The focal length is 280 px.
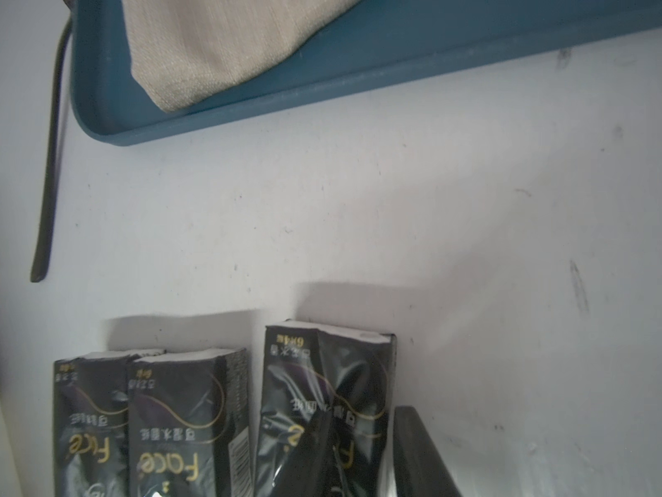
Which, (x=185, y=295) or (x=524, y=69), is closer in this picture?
(x=524, y=69)

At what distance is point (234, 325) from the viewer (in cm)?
12.8

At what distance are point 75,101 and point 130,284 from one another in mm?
96

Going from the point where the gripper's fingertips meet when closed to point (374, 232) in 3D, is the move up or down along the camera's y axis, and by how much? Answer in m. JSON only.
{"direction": "up", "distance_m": 0.059}

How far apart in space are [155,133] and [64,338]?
0.123 meters

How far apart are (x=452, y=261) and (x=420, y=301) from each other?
1.8 centimetres

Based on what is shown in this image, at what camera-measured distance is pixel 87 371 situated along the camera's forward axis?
0.123 meters

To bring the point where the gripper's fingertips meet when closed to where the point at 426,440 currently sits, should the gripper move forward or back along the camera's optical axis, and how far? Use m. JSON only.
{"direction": "back", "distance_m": 0.023}

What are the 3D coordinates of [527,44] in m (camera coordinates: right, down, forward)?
(0.066, -0.064, 0.093)

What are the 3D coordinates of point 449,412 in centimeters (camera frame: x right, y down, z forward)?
(4.3, 5.6, 9.9)

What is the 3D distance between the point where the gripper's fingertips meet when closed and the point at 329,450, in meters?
0.015

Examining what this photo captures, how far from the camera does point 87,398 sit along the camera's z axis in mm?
121

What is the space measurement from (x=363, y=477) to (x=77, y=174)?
0.211m

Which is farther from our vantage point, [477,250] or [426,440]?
[477,250]

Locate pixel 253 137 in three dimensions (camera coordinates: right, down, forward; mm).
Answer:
(-36, -49, 133)

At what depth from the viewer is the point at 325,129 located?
0.400 feet

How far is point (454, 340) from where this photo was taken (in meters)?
0.100

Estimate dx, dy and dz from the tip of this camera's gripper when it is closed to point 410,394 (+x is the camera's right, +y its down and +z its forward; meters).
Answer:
(0.023, -0.002, 0.010)

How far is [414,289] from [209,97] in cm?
12.5

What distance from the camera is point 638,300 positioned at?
85mm

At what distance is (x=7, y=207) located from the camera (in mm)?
188

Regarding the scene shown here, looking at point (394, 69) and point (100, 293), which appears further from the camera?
point (100, 293)

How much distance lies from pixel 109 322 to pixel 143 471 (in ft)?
0.258

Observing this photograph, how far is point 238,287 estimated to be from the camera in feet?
0.423

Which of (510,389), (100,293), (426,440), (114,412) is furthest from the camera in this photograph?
(100,293)

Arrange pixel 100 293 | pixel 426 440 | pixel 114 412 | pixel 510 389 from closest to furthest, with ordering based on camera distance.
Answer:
1. pixel 426 440
2. pixel 510 389
3. pixel 114 412
4. pixel 100 293

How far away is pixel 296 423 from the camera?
0.302ft
